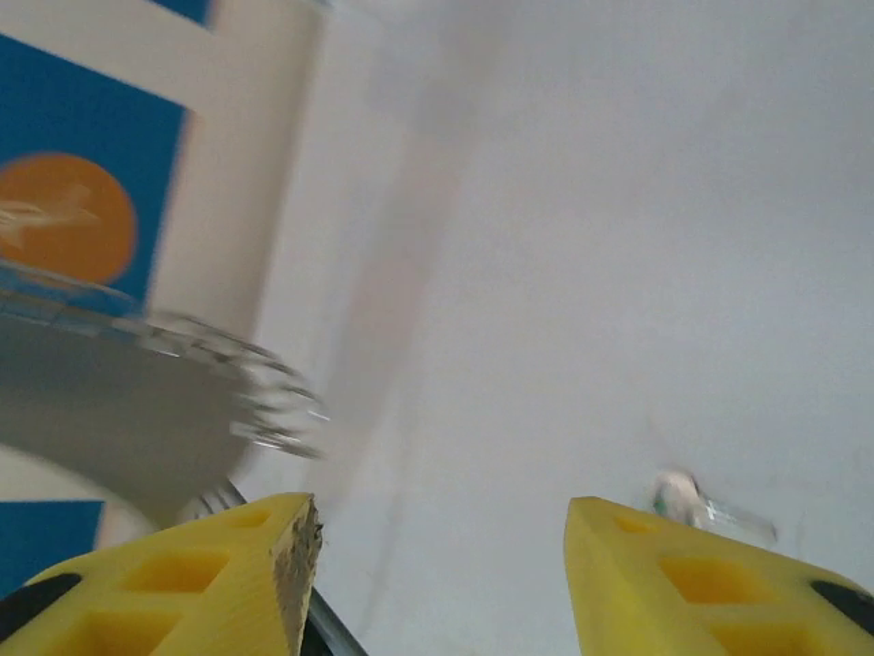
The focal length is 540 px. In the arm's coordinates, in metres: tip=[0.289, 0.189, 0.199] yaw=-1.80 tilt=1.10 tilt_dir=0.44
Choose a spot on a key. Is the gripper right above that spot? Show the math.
Key: at (683, 496)
Going straight down, the gripper lands at: (810, 510)
Offset right in the image ≈ -0.051 m
Offset up in the image ≈ 0.006 m
Image right, in the arm's axes = (cos(yaw), sin(yaw)) = (cos(-1.80), sin(-1.80)) = (-0.227, -0.974)
Image up, in the arm's axes = (-sin(yaw), cos(yaw)) = (0.974, -0.227)
Move = offset right × image right + offset up × image up = -0.051 × (-0.227, -0.974) + 0.006 × (0.974, -0.227) = (0.017, 0.048) m
Goal = tip + move = (0.289, 0.189) + (0.017, 0.048) = (0.306, 0.237) m
Length of the move = √(0.017² + 0.048²) = 0.051 m
Lined up (within 0.02 m)? 0.051 ≥ 0.02, so no
